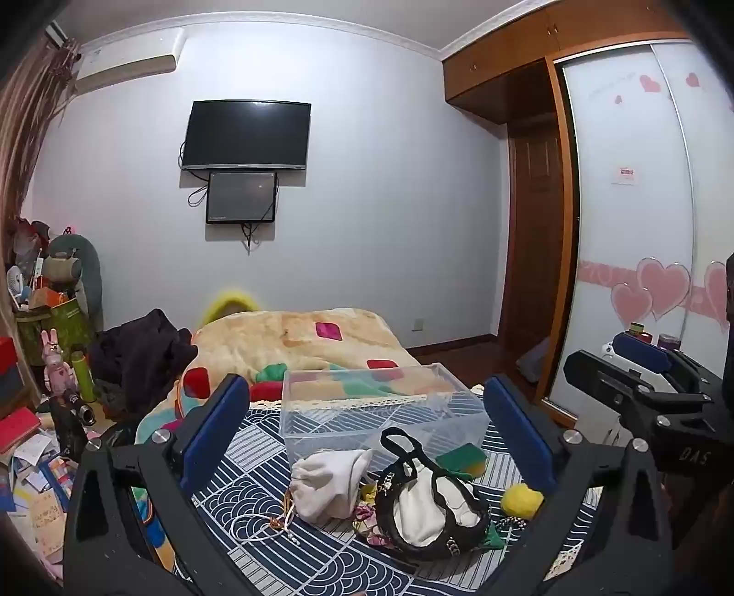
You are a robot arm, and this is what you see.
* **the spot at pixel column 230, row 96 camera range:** 48.1 in
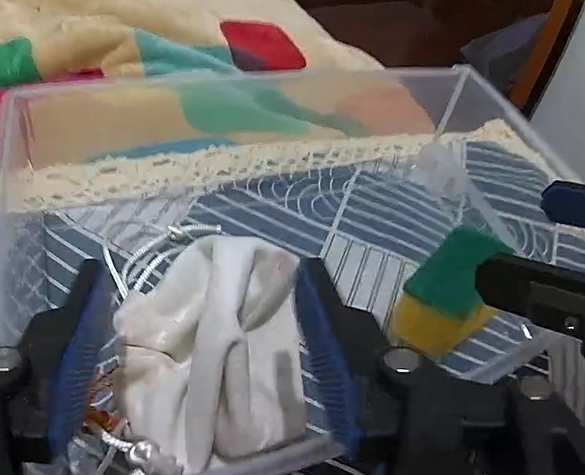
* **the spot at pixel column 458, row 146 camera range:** 12.8 in
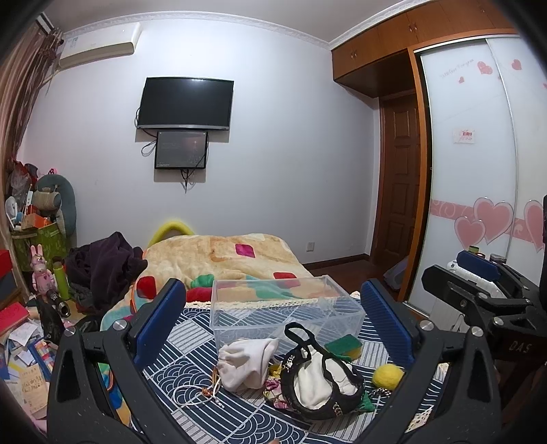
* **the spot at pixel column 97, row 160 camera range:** 45.1 in
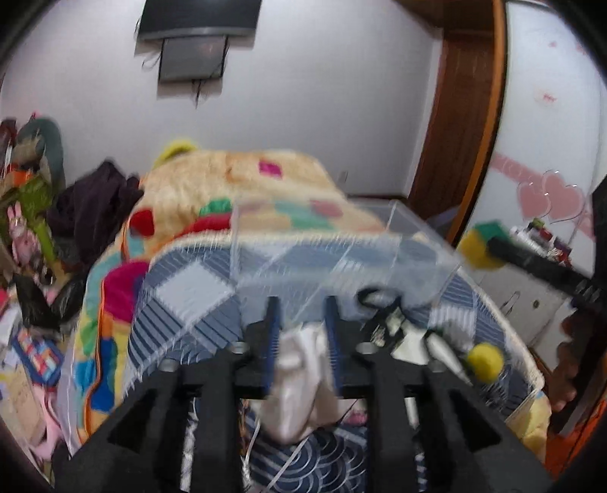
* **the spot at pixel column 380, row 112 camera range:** 65.6 in
